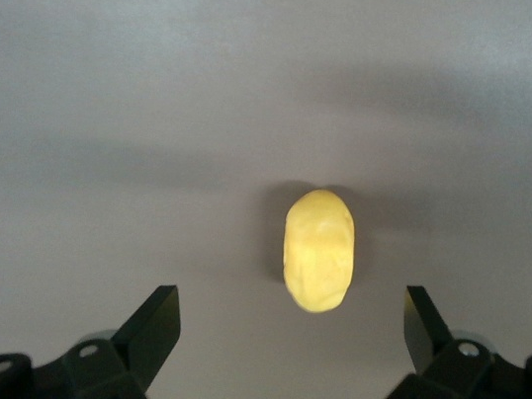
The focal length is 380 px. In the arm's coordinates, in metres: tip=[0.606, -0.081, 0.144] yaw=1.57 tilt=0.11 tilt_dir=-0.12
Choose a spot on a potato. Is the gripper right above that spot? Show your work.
Potato: pixel (318, 225)
Going straight down, the gripper lands at: (302, 232)
Gap right in the picture: about 0.011 m
Gap up in the picture: about 0.003 m
Picture right, in the arm's axes = (cos(yaw), sin(yaw)) = (cos(1.57), sin(1.57)) = (0.001, 1.000)
Picture up, in the arm's axes = (-sin(yaw), cos(yaw)) = (-1.000, 0.001)
Move = gap right * picture right + gap up * picture up = 0.011 * (0.001, 1.000) + 0.003 * (-1.000, 0.001) = (-0.003, 0.011) m
Goal = tip + move = (0.606, -0.081) + (-0.003, 0.011) = (0.603, -0.070) m
Length of the move = sqrt((-0.003)^2 + 0.011^2) = 0.011 m
Lined up (within 0.02 m)? 0.011 < 0.02, so yes
